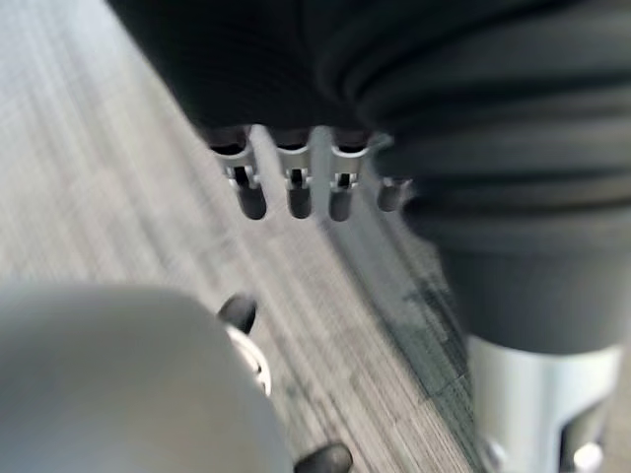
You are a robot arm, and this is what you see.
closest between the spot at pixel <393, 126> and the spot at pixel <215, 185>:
spot at pixel <393, 126>
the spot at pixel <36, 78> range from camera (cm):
65
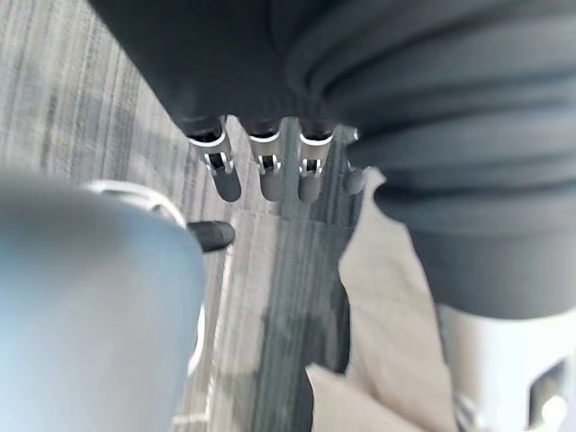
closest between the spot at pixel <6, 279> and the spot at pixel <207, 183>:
spot at pixel <6, 279>
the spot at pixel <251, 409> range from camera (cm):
65
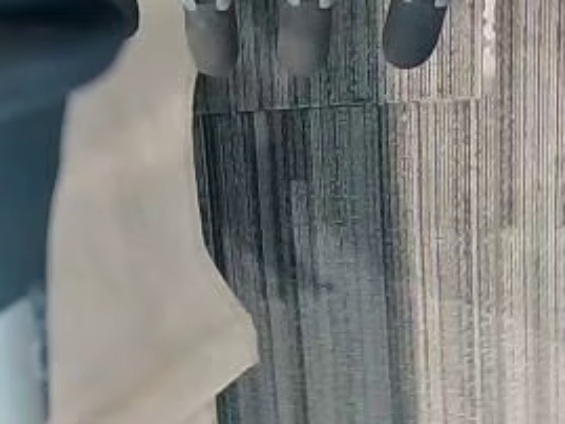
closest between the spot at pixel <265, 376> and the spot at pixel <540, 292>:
spot at pixel <540, 292>
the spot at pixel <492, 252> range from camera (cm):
63
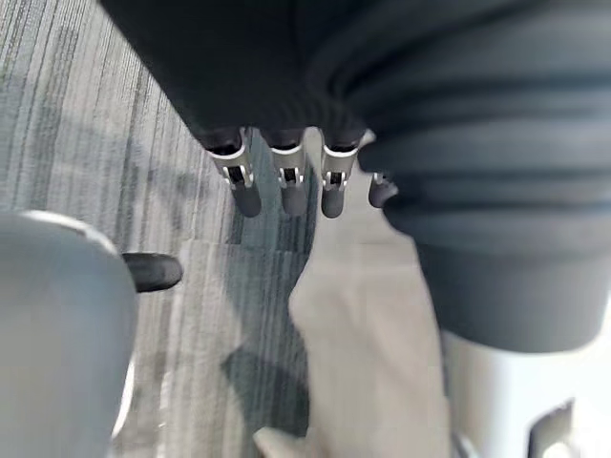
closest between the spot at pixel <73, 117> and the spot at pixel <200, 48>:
spot at pixel <200, 48>
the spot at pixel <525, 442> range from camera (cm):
8
